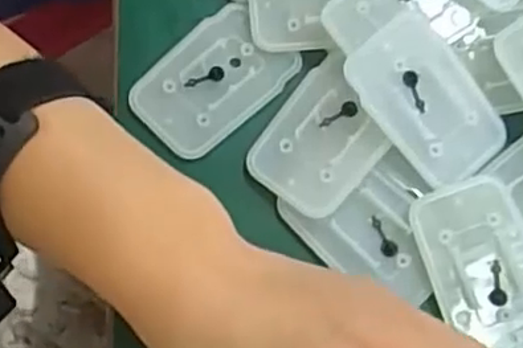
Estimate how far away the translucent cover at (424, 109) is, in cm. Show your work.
Edges: (372, 34), (482, 168)
Physical size ≈ 7.0 cm
Apparent size = √((482 - 372)² + (168 - 34)²) = 173 px
Focal length ≈ 780 px
Distance from the camera = focal length · physical size / apparent size = 780 · 7.0 / 173 = 31.6 cm
